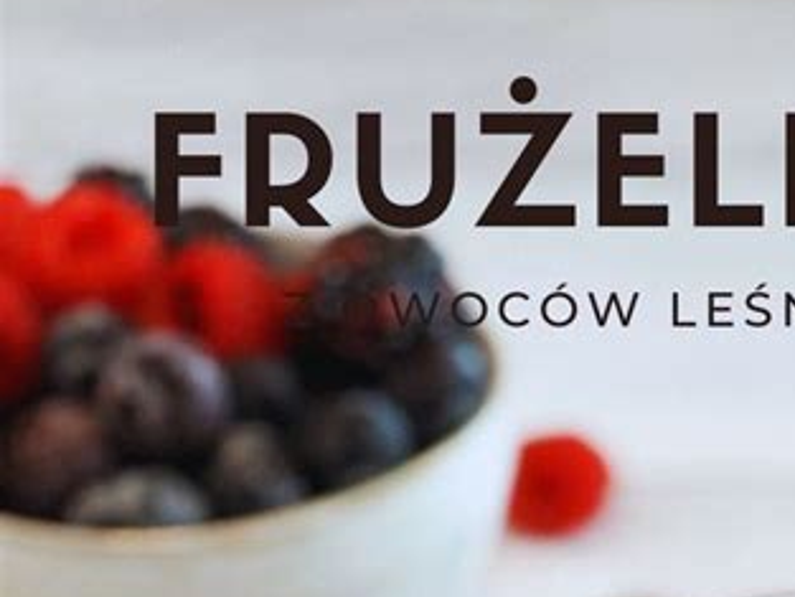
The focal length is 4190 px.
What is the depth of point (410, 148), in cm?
83.3
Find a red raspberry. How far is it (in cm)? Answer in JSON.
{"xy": [92, 247], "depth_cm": 65.9}
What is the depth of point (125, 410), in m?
0.624
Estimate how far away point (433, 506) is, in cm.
62.9
